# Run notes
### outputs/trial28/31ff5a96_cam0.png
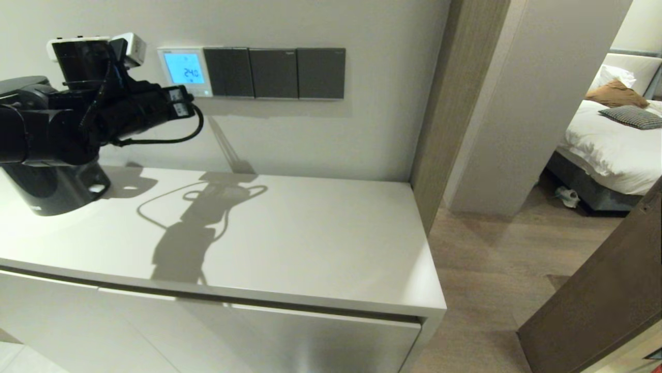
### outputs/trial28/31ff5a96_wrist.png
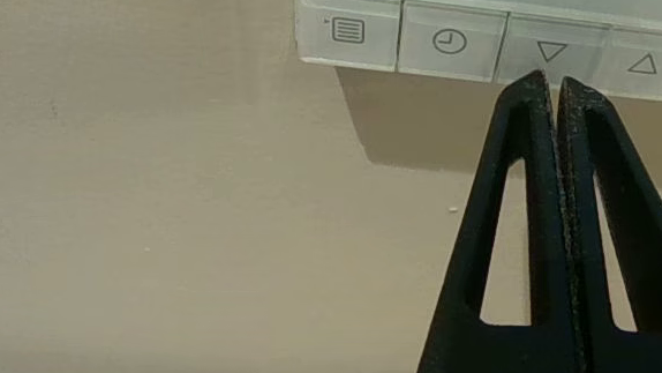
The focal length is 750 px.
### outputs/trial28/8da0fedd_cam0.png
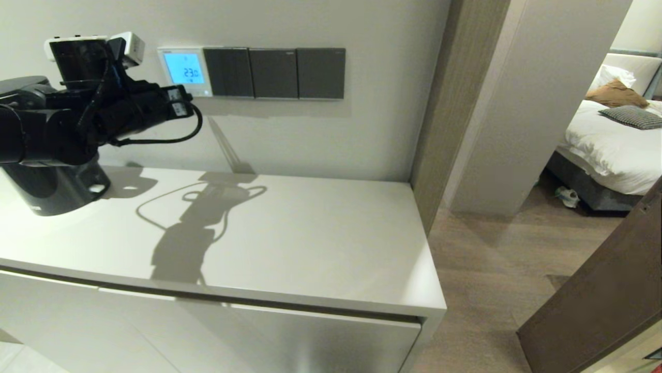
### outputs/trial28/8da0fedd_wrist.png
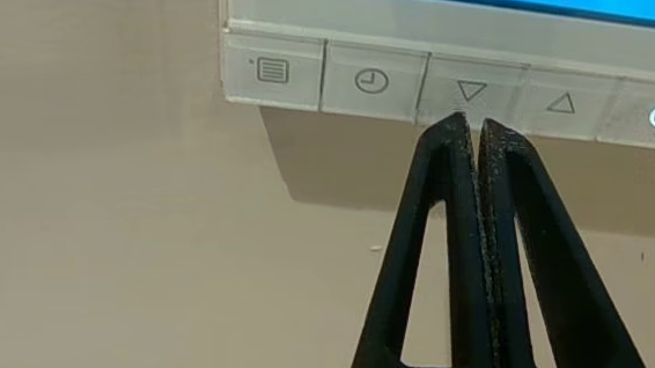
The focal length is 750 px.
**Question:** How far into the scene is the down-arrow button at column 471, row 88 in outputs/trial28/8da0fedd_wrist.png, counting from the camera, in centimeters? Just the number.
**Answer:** 11.8

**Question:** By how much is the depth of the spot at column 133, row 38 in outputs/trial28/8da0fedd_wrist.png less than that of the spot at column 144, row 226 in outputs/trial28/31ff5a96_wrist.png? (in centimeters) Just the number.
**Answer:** 5.4

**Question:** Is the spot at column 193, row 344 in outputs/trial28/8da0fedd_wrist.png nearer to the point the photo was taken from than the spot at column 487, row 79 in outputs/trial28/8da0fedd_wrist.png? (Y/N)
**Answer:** N

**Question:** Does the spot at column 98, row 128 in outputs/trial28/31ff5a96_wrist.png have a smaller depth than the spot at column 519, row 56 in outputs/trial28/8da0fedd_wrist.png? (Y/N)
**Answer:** N

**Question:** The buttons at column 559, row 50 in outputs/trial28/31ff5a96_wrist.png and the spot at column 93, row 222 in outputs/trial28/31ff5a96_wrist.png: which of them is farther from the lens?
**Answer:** spot at column 93, row 222 in outputs/trial28/31ff5a96_wrist.png

